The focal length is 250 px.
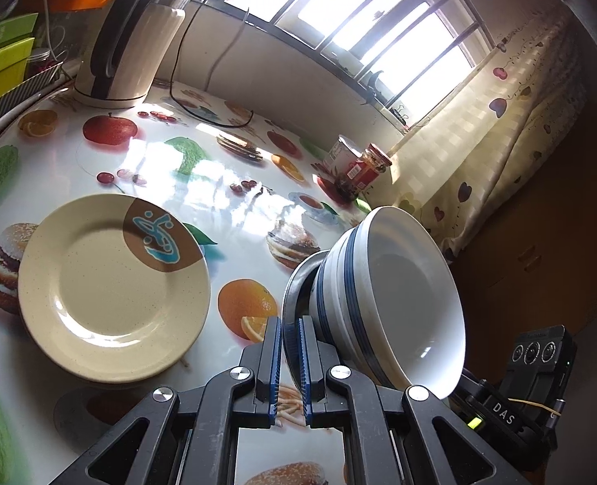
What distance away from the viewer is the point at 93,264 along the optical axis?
0.135 meters

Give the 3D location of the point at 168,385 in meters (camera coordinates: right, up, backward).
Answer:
(-0.093, -0.101, -0.140)

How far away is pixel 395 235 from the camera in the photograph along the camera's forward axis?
150mm

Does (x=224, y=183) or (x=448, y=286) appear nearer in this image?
(x=448, y=286)

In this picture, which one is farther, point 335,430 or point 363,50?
point 363,50

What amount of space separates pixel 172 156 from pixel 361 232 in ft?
0.926

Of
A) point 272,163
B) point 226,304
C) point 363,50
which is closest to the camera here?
point 226,304

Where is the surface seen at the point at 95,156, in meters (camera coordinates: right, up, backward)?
(-0.228, 0.103, -0.203)

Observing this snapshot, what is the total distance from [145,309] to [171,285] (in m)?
0.027

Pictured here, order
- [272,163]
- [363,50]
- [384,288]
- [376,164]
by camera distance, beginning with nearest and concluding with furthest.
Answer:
[384,288], [272,163], [376,164], [363,50]

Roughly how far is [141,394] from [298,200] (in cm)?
35.5

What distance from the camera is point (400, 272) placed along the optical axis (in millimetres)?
155

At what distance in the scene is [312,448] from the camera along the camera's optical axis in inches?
6.63

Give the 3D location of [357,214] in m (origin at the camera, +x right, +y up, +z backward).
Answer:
(0.131, 0.064, -0.547)

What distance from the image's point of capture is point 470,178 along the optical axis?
1.991ft

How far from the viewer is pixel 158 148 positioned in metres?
0.277

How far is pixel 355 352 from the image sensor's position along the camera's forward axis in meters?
0.092

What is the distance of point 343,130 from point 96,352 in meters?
0.756

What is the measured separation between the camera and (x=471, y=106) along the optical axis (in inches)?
20.29

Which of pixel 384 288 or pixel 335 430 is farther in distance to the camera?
pixel 335 430

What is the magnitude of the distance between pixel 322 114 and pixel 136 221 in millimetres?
613

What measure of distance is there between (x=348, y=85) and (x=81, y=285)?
713 mm

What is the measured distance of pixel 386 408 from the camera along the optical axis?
0.062 m
